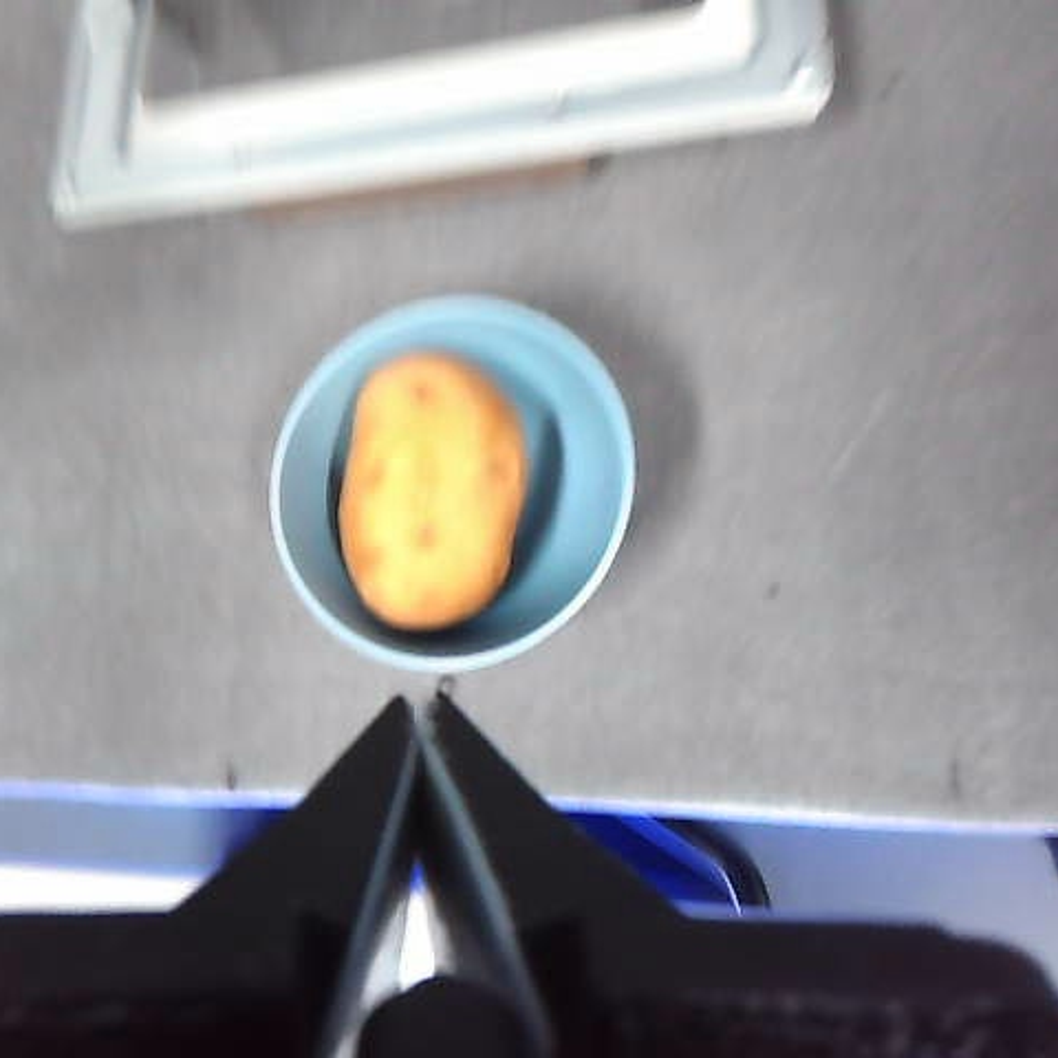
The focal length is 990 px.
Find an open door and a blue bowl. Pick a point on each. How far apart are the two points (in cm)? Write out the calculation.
Open door: at (455, 100), depth ≈ 37.3 cm
Blue bowl: at (576, 397), depth ≈ 32.8 cm
Difference in the image plane ≈ 12.3 cm
Depth difference = 37.3 - 32.8 = 4.5 cm
Straight-line distance = sqrt(difference in the image plane^2 + depth difference^2) = sqrt(12.3^2 + 4.5^2) = 13.1 cm
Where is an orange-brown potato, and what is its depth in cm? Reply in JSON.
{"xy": [430, 492], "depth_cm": 30.5}
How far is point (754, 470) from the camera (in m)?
0.341
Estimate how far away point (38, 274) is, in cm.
44.7
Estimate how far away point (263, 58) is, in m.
0.436
